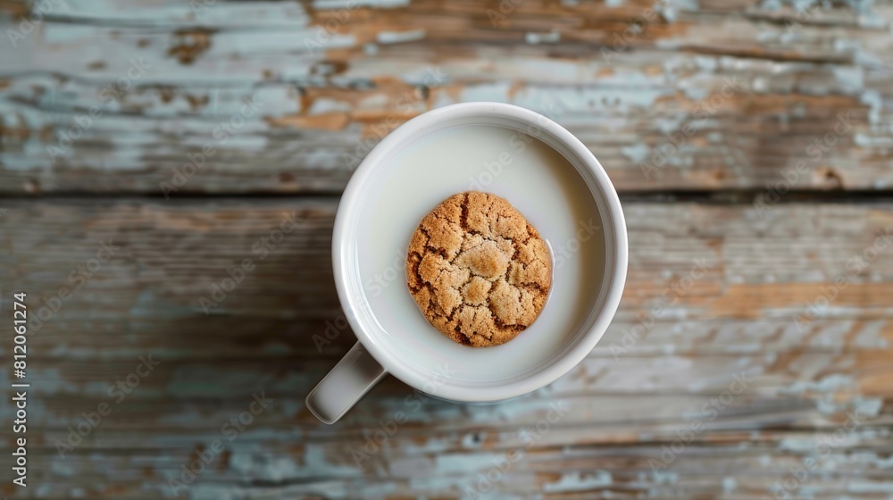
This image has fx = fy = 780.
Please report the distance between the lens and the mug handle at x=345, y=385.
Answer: Estimated at 24.4 centimetres.
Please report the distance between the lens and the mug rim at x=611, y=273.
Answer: Estimated at 24.1 centimetres.
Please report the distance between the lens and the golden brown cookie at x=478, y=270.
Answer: Estimated at 25.0 centimetres.
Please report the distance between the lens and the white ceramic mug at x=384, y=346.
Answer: Estimated at 24.2 centimetres.
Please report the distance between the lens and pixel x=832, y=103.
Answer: Estimated at 31.6 centimetres.
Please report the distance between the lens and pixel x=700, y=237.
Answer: Estimated at 31.0 centimetres.
